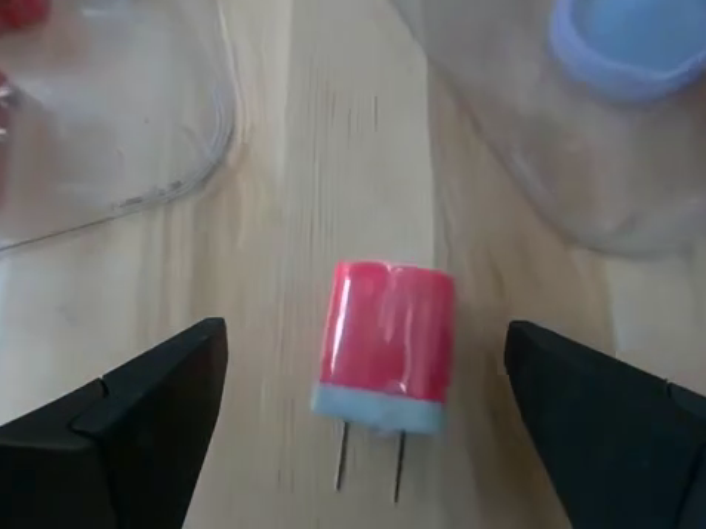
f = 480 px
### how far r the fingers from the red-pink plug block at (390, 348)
~0.3 inches.

